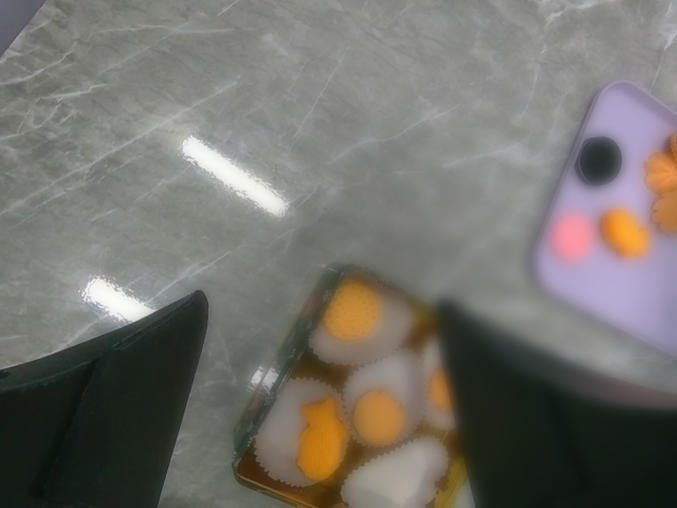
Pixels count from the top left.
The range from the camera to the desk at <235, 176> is 32 cm.
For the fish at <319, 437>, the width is 4 cm.
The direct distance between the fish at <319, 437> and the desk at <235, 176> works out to 21 cm.
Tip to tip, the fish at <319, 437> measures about 6 cm.
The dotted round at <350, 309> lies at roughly 33 cm from the camera.
